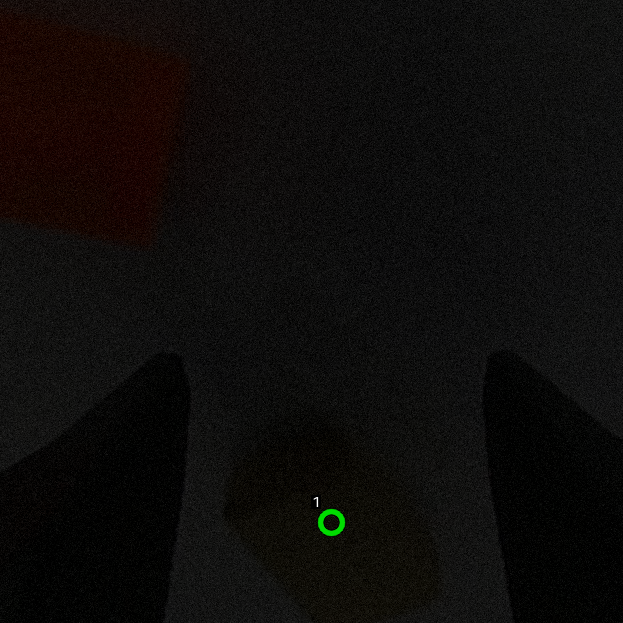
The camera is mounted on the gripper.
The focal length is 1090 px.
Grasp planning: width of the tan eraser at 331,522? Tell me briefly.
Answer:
About 2.4 centimetres across.
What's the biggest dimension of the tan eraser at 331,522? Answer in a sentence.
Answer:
I make the tan eraser at 331,522 about 3.6 centimetres.
